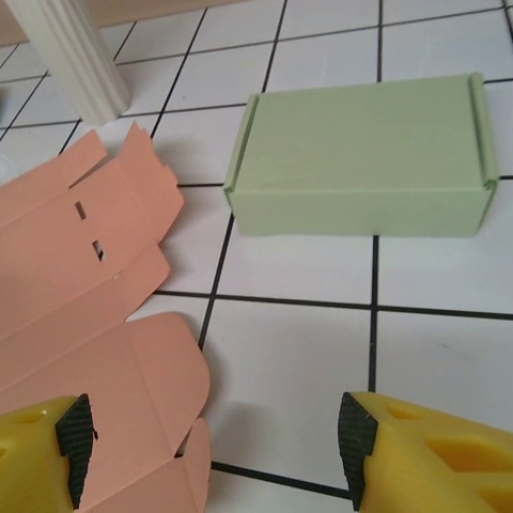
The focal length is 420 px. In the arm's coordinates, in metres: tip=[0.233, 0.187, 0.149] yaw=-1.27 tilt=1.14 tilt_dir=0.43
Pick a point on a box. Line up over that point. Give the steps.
Box: at (391, 157)
Going straight down, the gripper lands at: (297, 506)
Offset right in the image ≈ 0.086 m
Offset up in the image ≈ 0.171 m
Image right, in the arm's axes = (cos(yaw), sin(yaw)) = (cos(-1.27), sin(-1.27)) = (0.296, -0.955)
Image up, in the arm's axes = (-sin(yaw), cos(yaw)) = (0.955, 0.296)
Move = offset right × image right + offset up × image up = 0.086 × (0.296, -0.955) + 0.171 × (0.955, 0.296) = (0.189, -0.032) m
New position = tip + move = (0.233, 0.187) + (0.189, -0.032) = (0.422, 0.155) m
Distance to move = √(0.189² + (-0.032)²) = 0.192 m
Lined up before the move (within 0.02 m)? 0.192 ≥ 0.02, so no
